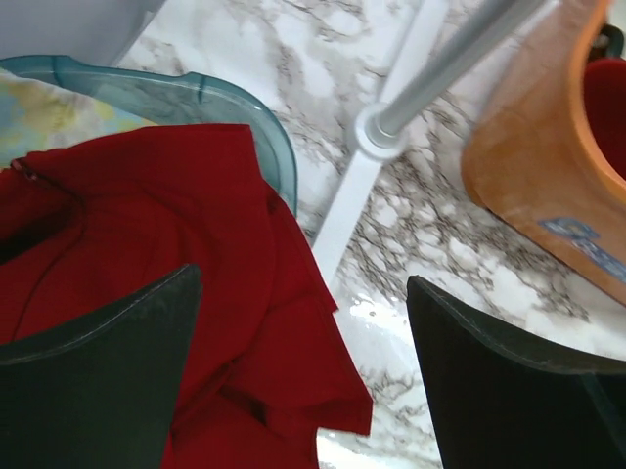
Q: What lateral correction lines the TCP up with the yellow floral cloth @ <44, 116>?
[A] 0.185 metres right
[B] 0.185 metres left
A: B
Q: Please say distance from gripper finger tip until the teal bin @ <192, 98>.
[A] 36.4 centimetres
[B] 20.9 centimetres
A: B
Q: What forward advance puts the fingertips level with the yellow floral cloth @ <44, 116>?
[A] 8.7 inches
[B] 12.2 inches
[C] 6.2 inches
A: C
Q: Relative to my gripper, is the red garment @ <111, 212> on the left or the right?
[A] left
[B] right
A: A
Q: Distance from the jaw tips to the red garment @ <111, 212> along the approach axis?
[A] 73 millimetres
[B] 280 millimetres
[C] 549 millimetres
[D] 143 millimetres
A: A
